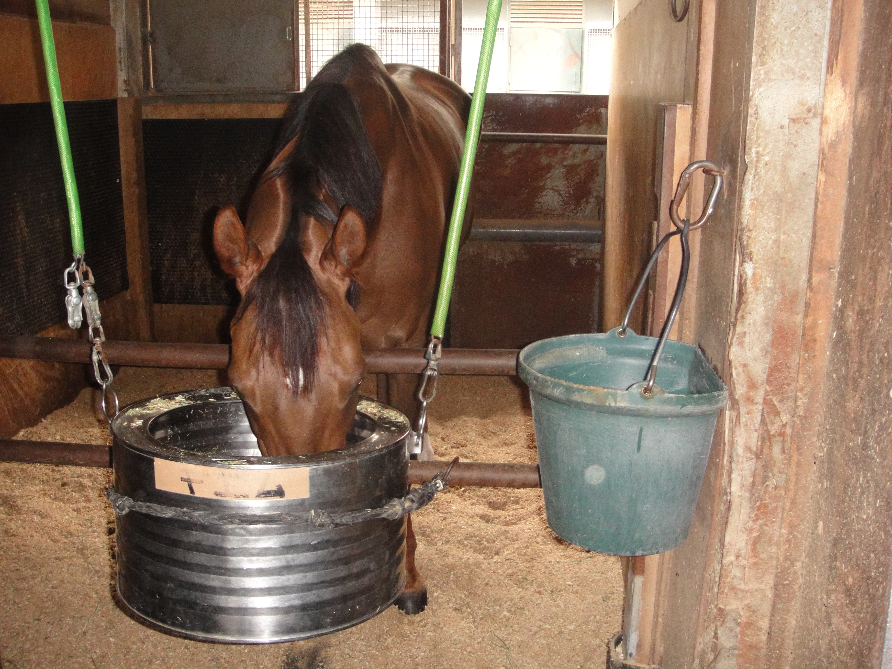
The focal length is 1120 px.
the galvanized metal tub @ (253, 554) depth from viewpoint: 174 cm
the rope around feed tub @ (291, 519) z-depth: 173 cm
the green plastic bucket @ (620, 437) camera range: 184 cm
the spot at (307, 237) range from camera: 239 cm
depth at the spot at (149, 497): 176 cm
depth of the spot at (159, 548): 178 cm
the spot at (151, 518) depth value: 179 cm
